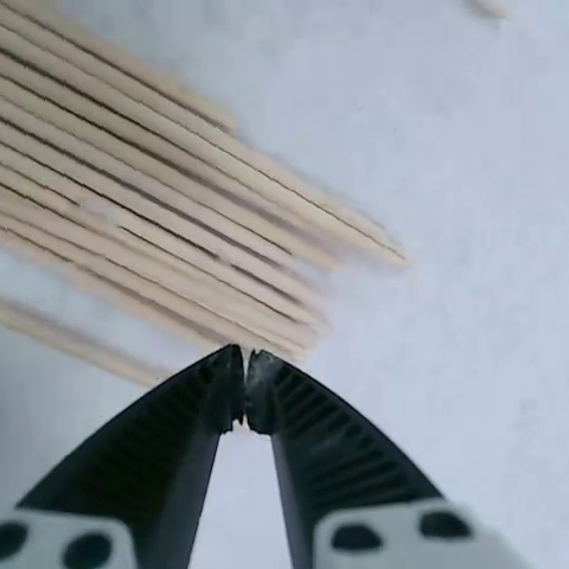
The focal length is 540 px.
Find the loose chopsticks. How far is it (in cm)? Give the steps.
Location: (113, 200)
Opposite edges: (74, 265), (166, 77)
Apparent size = sqrt((166 - 74)^2 + (265 - 77)^2) = 209 px
Physical size ≈ 6.9 cm
Depth = focal length * physical size / apparent size = 540 * 6.9 / 209 = 17.8 cm
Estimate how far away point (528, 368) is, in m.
0.214
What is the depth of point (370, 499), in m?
0.084
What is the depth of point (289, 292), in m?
0.195
